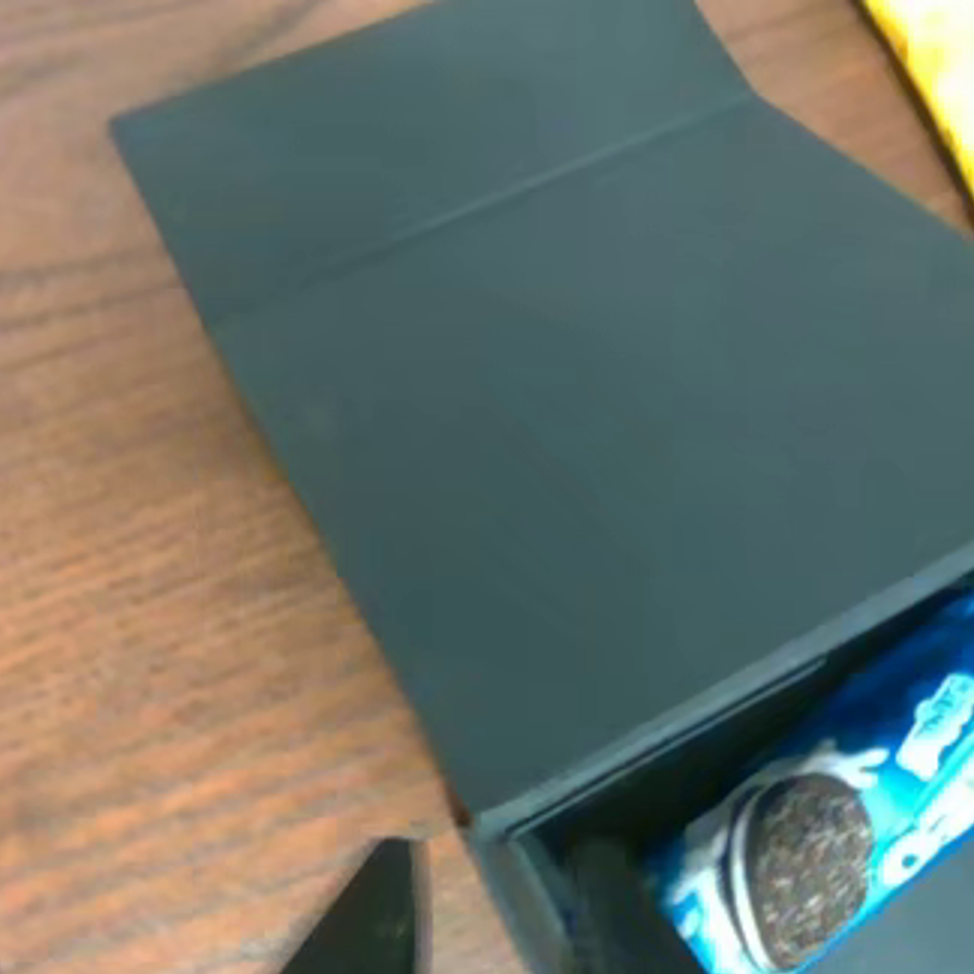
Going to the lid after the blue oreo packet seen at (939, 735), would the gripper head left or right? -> Left
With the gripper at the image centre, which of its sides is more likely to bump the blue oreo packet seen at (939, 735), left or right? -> Right
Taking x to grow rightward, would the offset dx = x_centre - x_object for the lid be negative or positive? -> Negative
